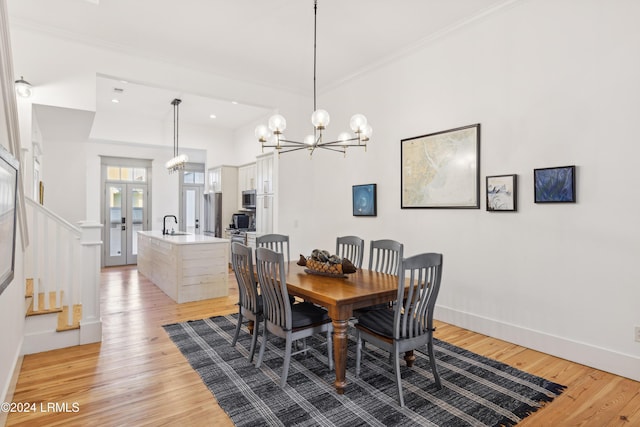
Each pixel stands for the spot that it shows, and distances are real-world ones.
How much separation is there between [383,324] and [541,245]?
173 centimetres

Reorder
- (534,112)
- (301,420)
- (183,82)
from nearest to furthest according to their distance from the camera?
(301,420) < (534,112) < (183,82)

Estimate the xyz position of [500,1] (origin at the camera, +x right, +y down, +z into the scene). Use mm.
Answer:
(1721, -2022, 3303)

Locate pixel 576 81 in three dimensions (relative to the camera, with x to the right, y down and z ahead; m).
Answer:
(2.13, -1.10, 2.88)

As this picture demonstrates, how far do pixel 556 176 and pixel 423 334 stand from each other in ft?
5.99

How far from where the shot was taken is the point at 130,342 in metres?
3.30

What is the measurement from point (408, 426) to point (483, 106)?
301 centimetres

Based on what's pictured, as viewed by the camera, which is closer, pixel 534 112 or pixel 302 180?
pixel 534 112

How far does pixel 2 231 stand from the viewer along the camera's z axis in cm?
180

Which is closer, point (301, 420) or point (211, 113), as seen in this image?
point (301, 420)

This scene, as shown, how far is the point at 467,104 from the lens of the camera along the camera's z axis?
3.68m

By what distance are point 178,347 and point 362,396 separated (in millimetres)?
1796

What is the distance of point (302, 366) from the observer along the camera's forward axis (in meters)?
2.80

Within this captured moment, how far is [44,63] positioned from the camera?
3.79 m

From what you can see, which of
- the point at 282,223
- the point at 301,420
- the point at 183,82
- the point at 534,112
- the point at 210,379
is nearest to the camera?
the point at 301,420

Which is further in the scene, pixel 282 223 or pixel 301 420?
pixel 282 223

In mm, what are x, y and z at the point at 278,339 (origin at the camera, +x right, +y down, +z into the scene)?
(-403, 1223, 3361)

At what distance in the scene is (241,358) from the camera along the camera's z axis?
295 cm

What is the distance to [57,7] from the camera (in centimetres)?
338

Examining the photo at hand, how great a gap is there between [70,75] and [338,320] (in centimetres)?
404

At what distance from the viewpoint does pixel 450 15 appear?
357 cm

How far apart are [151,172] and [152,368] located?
6.32 metres

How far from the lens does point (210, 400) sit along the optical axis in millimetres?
2328
